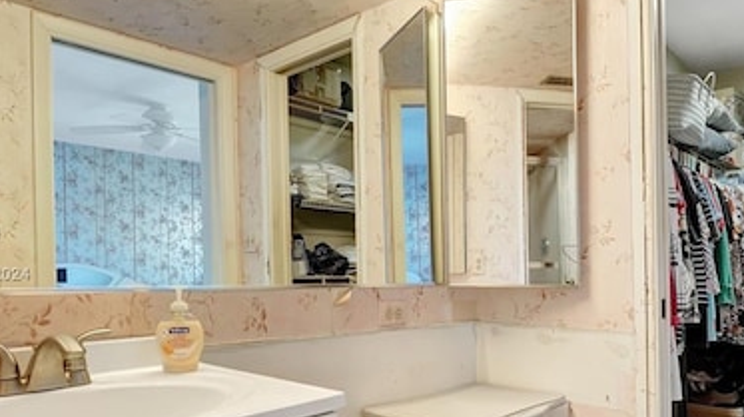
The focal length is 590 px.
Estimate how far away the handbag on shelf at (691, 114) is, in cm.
258.6
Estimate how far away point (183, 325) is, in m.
1.227
